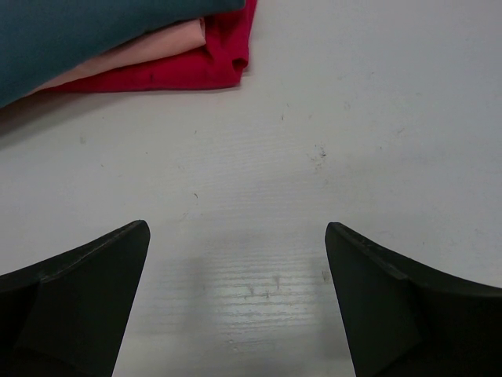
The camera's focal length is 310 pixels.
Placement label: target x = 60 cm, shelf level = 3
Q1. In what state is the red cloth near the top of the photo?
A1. Folded

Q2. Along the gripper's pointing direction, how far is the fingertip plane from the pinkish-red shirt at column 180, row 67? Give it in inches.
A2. 5.8 inches

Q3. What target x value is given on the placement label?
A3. The target x value on the placement label is 60 cm.

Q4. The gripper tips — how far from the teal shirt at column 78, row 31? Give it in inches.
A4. 7.1 inches

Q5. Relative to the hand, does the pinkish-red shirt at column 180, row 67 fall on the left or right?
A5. left

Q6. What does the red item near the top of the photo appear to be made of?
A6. The red item appears to be made of fabric.

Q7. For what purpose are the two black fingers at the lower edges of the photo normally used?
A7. Gripping and holding objects

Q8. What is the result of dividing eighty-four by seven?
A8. Eighty-four divided by seven equals twelve.

